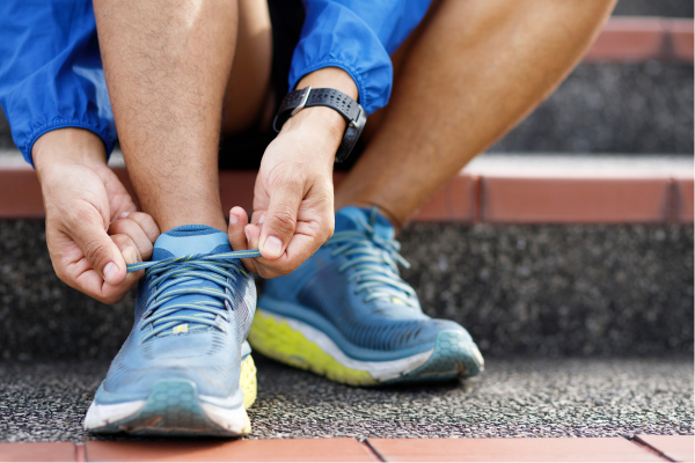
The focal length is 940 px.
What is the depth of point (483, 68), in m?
0.976
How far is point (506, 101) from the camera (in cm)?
97.9
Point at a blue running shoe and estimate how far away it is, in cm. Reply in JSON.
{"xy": [358, 314], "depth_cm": 90.7}
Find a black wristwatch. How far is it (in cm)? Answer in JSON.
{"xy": [328, 102], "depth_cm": 81.8}
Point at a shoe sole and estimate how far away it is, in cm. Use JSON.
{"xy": [352, 370], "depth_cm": 88.8}
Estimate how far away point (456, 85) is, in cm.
98.5
